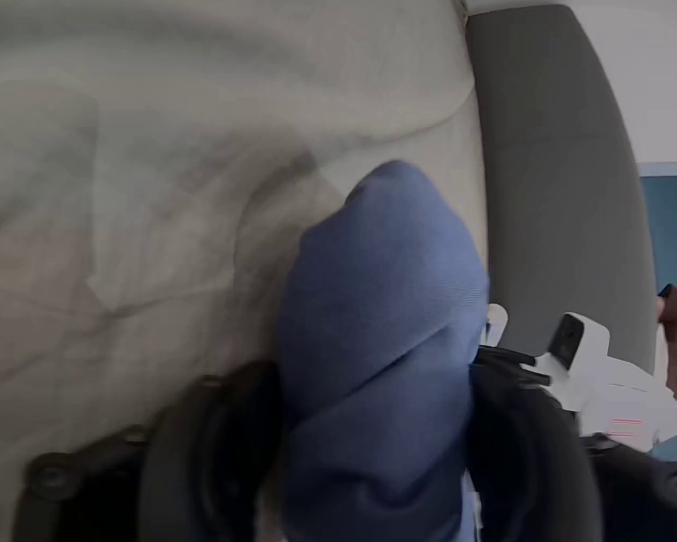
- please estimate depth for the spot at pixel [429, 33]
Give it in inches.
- Depth: 13.9 in.
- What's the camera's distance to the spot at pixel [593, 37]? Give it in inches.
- About 25.7 in.
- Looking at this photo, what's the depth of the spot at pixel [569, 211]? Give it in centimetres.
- 65.1 cm from the camera.
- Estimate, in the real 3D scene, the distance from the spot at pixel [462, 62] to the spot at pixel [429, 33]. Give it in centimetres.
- Estimated: 41.9 cm.
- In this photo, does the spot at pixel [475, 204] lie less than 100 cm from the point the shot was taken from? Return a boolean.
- true
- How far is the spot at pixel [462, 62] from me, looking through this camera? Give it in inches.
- Roughly 25.7 in from the viewpoint.
